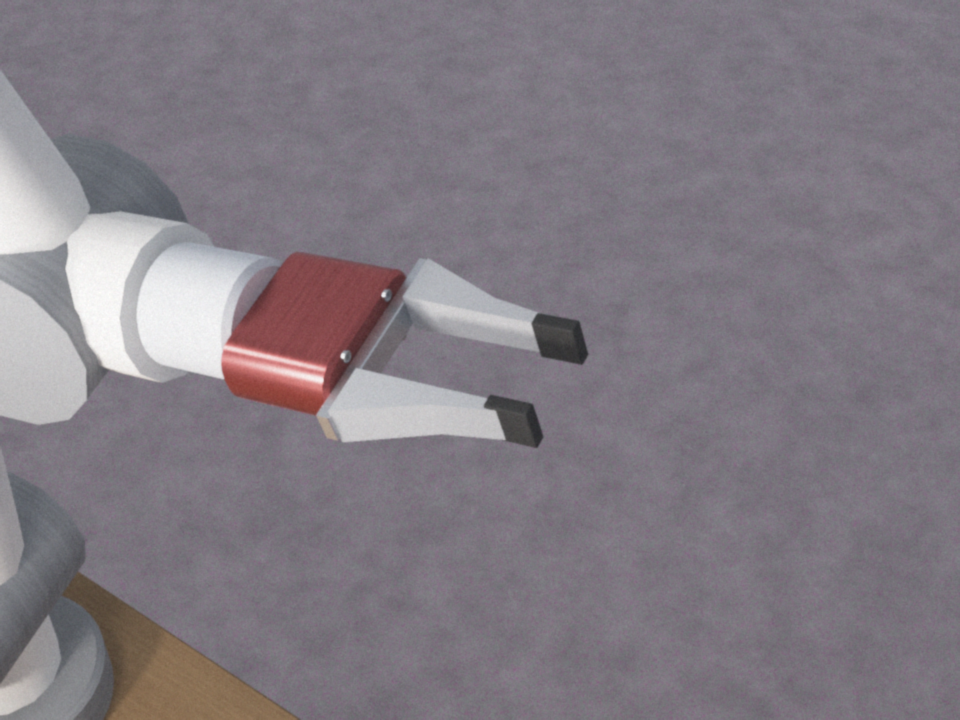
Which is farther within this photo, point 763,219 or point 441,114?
point 441,114

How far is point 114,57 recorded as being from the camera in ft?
10.392

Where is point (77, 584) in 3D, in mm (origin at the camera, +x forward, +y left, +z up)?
(970, 257, -143)

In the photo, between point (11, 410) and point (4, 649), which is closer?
point (11, 410)

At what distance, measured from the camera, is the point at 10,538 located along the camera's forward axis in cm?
78.9

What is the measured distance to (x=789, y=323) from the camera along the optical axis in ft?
8.233

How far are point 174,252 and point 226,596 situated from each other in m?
1.555

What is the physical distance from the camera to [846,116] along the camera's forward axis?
9.642 feet

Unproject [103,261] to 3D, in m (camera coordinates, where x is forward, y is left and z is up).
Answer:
(0.633, 0.157, 0.041)

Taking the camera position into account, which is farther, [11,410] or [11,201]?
[11,410]

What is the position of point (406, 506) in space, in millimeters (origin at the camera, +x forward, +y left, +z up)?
(2240, 108, -216)

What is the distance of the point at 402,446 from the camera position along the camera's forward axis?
2.329 m

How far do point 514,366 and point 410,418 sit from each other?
1.880 m

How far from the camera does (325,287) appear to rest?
0.614 m

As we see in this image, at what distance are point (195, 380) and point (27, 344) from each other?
5.989 feet

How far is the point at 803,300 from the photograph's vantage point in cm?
255.0

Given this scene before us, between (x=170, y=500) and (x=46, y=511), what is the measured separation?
1454mm

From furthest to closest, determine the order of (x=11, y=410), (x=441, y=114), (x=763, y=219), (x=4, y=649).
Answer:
(x=441, y=114), (x=763, y=219), (x=4, y=649), (x=11, y=410)

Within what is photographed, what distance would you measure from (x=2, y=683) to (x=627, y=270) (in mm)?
1882

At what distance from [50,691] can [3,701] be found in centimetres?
2.8

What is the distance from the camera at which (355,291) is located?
60.8cm

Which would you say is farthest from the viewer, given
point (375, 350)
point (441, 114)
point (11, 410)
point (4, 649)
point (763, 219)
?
point (441, 114)

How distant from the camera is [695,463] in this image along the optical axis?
2287 mm
